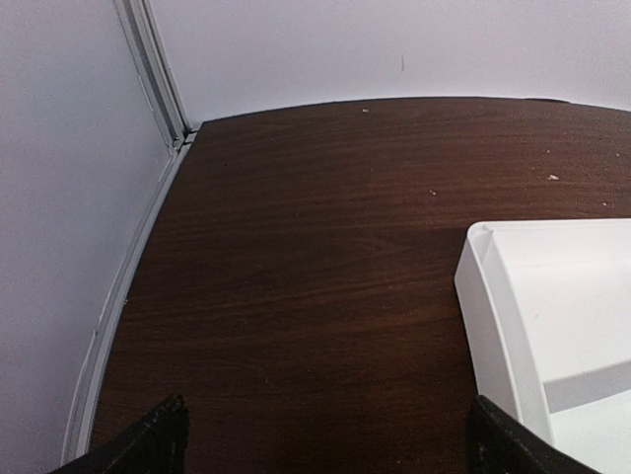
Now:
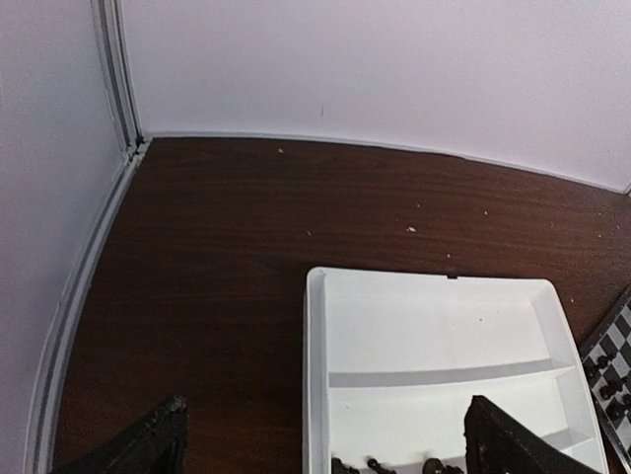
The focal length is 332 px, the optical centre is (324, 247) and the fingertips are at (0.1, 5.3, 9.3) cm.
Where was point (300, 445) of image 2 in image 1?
out of view
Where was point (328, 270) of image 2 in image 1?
[494, 224]
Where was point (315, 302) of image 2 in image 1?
[493, 273]
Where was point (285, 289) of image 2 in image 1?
[422, 271]
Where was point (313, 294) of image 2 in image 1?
[484, 262]
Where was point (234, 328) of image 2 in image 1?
[356, 340]
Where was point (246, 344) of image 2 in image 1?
[381, 363]
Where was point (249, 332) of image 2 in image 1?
[382, 343]
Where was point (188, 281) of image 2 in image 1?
[272, 278]
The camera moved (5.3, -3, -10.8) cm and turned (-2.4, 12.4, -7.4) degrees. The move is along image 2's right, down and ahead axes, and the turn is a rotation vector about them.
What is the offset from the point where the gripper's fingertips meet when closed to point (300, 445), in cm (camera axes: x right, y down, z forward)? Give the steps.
Match in image 1: out of view, so can't triangulate
Estimated depth ≈ 22.8 cm
Right of the camera ≈ -1.9 cm
Down from the camera ≈ 15.5 cm
From the fingertips = (right, down, depth) - fingertips = (-1.9, 15.5, 22.8) - (0.1, 5.3, 9.3) = (-2.0, 10.2, 13.5) cm
Between the fingers? no
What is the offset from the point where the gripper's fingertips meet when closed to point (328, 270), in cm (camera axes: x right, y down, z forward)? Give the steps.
Match in image 1: (494, 224)
Lens distortion: too large to triangulate
Estimated depth ≈ 28.9 cm
Right of the camera = (x - centre x) * depth / focal length = (328 - 324) * 28.9 / 332 = 0.3 cm
Down from the camera = (y - centre y) * depth / focal length = (270 - 247) * 28.9 / 332 = 2.0 cm
From the fingertips = (right, down, depth) - fingertips = (0.3, 2.0, 28.9) - (0.1, 5.3, 9.3) = (0.2, -3.3, 19.6) cm
Between the fingers? no
